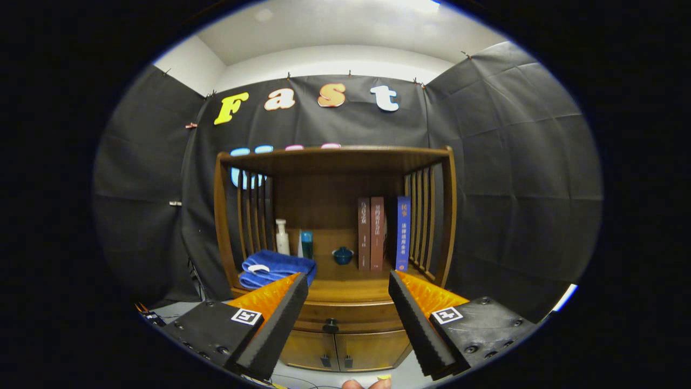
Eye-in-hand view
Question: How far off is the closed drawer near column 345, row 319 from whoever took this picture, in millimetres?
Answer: 336 mm.

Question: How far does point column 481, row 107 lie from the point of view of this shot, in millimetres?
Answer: 651 mm.

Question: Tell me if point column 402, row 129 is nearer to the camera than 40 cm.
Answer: No.

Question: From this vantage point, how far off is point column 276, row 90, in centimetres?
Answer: 100.3 cm.

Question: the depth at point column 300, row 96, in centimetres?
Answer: 102.1 cm.

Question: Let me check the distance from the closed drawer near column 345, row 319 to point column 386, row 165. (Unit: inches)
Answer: 19.0 in.

